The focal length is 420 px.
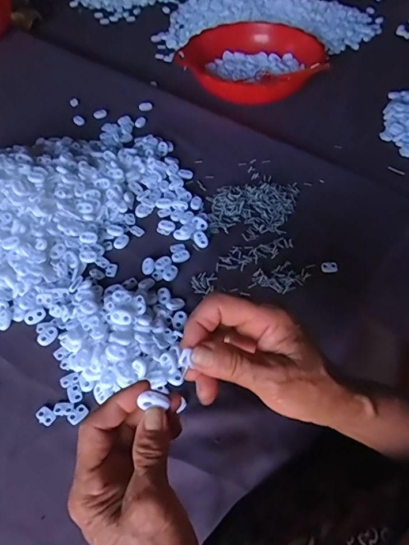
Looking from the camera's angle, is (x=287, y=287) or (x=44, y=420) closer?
(x=44, y=420)

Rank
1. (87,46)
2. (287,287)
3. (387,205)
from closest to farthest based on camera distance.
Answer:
(287,287) < (387,205) < (87,46)

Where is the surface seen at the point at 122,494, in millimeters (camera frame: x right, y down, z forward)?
(-47, 128, 243)

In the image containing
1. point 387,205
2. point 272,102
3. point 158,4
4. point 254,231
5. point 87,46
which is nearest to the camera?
point 254,231

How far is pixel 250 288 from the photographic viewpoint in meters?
0.489

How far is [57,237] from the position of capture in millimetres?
514

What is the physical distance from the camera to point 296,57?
79.3 centimetres

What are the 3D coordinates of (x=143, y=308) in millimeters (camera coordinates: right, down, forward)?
(-65, 38, 448)

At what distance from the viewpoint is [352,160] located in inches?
24.43

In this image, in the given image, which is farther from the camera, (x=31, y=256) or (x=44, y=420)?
(x=31, y=256)

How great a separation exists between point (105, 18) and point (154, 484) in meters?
1.100

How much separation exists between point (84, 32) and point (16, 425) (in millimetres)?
904

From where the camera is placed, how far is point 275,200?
57.6 cm

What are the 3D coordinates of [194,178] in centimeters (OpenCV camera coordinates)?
(-1.5, -13.7, 61.1)

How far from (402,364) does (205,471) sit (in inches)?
22.29

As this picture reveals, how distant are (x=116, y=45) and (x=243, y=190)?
574 mm

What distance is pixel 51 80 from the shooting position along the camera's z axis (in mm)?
797

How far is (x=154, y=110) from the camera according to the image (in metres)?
0.726

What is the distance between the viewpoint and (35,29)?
967 millimetres

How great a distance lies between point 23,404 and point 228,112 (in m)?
0.541

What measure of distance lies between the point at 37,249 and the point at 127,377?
0.654 ft

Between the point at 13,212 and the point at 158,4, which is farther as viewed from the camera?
the point at 158,4

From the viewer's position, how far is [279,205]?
569mm
